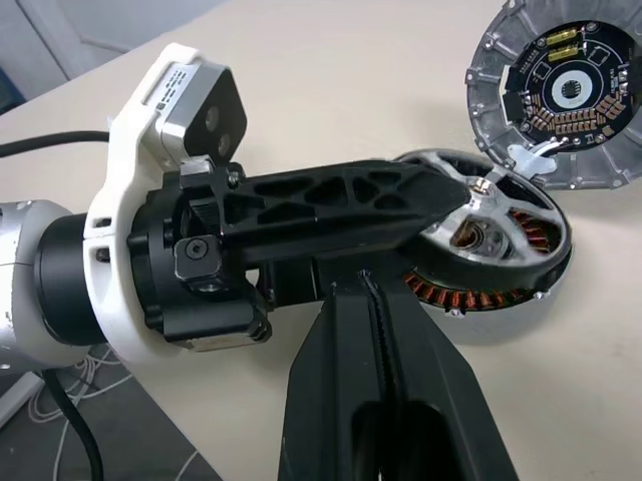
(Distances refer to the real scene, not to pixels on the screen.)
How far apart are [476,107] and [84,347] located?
204 millimetres

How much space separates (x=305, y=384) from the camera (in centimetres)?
6.5

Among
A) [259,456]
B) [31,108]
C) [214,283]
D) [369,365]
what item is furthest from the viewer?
[31,108]

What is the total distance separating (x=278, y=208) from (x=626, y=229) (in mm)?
184

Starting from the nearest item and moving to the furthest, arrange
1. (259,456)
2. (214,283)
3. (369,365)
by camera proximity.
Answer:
1. (369,365)
2. (214,283)
3. (259,456)

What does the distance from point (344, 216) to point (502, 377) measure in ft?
0.357

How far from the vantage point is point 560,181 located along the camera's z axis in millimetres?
185

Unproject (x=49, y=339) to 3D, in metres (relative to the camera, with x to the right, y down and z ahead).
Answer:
(-0.087, 0.033, 0.128)

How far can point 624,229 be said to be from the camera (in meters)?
0.194

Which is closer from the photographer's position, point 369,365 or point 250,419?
point 369,365

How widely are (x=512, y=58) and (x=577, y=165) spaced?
0.186ft

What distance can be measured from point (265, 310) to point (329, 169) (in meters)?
0.052

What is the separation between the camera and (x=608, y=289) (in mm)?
176

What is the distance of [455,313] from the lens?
16.0 cm

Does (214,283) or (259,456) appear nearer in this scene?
(214,283)

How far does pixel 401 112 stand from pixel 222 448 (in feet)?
0.829

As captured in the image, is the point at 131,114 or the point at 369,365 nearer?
the point at 369,365

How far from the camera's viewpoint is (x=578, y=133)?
0.176 metres

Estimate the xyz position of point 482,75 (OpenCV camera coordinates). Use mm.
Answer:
(80, -79, 190)

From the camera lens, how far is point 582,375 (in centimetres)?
15.7

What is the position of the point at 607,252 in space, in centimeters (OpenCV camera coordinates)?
(13.9, 0.6, 18.8)

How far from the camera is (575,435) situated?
145 millimetres

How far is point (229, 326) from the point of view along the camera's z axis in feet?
0.382
